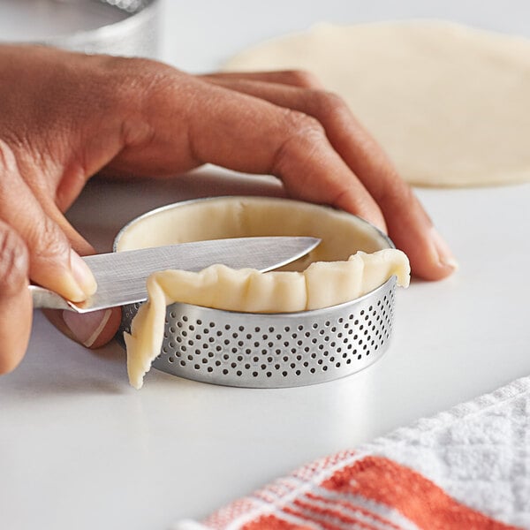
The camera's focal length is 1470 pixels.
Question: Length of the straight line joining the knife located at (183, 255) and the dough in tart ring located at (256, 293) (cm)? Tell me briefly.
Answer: Somewhere around 3.2 centimetres.

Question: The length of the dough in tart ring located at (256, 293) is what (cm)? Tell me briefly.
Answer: About 8.1 centimetres, I think.

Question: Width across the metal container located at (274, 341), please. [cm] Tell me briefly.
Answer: Somewhere near 7.7 centimetres.

